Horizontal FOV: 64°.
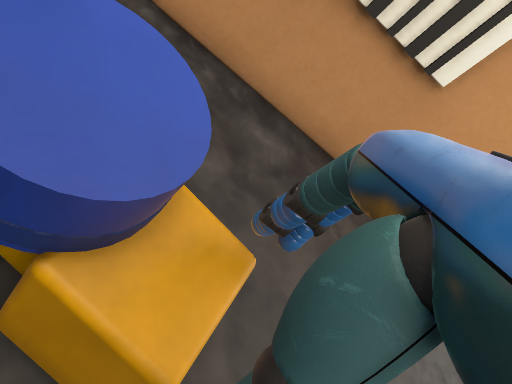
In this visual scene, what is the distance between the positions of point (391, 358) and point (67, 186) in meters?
0.108

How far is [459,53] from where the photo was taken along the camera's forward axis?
395 millimetres

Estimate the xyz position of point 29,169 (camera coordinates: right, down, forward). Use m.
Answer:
(-0.071, -0.007, 0.127)

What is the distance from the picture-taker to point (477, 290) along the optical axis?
0.205 ft

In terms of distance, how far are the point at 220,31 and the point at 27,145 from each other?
14.25 inches

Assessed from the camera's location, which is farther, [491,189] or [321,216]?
[321,216]

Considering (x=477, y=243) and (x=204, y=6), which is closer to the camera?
(x=477, y=243)

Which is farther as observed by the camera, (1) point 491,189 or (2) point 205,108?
(2) point 205,108

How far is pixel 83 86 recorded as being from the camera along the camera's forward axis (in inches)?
6.15

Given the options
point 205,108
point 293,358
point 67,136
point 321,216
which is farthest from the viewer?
point 205,108

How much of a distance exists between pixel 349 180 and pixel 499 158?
0.136 ft

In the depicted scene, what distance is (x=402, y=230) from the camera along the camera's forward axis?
86mm

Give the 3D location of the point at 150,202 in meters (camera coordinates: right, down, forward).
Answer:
(-0.040, 0.004, 0.156)

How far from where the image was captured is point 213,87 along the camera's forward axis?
449 millimetres

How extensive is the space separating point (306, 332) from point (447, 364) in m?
0.460

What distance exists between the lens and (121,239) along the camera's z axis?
181 millimetres

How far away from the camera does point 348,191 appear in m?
0.145

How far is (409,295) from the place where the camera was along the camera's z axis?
0.256ft

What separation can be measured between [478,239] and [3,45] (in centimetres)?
15.8

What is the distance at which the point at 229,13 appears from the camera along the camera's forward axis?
1.432ft

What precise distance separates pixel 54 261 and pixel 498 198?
15.6cm

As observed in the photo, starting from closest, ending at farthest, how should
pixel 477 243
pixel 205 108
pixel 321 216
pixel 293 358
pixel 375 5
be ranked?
1. pixel 477 243
2. pixel 293 358
3. pixel 321 216
4. pixel 205 108
5. pixel 375 5

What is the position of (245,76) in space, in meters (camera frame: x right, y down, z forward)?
(-0.012, -0.136, 0.481)
